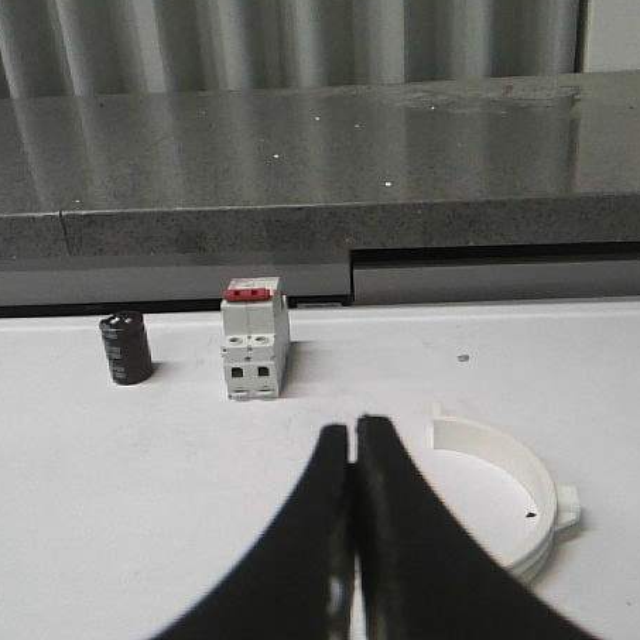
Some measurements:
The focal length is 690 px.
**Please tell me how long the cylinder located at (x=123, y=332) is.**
Roughly 5.2 centimetres

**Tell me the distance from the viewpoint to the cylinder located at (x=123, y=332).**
Roughly 48.5 centimetres

